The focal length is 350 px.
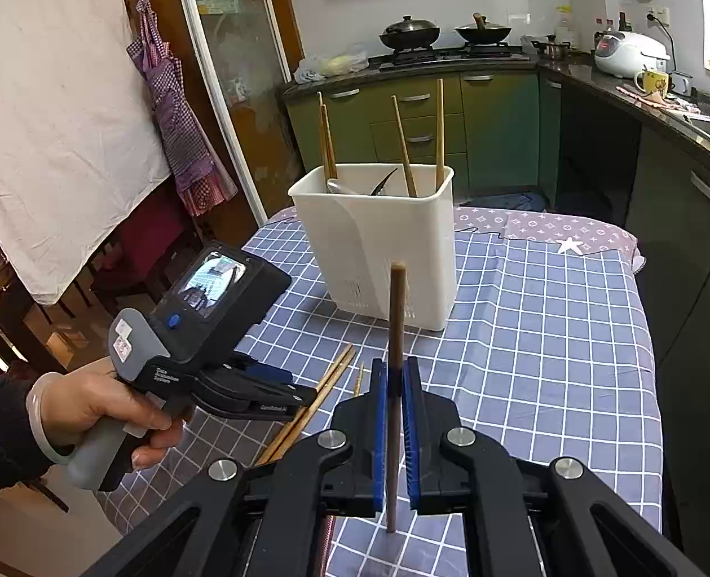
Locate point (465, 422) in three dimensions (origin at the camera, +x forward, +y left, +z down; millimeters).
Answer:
(271, -92, 115)

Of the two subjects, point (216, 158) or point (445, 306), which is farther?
point (216, 158)

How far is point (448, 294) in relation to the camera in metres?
0.328

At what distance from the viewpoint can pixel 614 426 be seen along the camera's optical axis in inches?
8.62

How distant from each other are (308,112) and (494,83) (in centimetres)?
92.9

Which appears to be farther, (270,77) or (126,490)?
(270,77)

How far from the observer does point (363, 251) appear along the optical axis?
12.36 inches

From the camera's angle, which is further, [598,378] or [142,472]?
[142,472]

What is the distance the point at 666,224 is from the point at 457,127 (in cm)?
117.9

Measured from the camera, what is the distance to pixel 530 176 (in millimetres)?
1672

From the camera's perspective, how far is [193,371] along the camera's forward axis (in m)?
0.184

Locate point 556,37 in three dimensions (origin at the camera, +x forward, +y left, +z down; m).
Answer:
(1.263, -1.038, -1.363)

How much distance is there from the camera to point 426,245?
0.897 feet

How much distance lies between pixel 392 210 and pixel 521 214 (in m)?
0.304

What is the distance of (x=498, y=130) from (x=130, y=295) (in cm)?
199.4

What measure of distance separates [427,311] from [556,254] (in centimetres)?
20.6

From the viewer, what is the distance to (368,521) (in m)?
0.227

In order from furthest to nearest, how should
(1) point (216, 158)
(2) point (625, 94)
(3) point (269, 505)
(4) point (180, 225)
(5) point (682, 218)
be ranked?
(4) point (180, 225) → (1) point (216, 158) → (2) point (625, 94) → (5) point (682, 218) → (3) point (269, 505)

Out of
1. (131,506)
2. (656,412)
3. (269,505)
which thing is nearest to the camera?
(269,505)

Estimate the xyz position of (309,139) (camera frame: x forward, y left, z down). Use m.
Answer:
(1.700, 0.249, -0.780)

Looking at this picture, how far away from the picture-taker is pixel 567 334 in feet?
0.996

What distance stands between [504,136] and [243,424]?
5.742ft

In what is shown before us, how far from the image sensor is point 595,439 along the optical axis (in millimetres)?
219
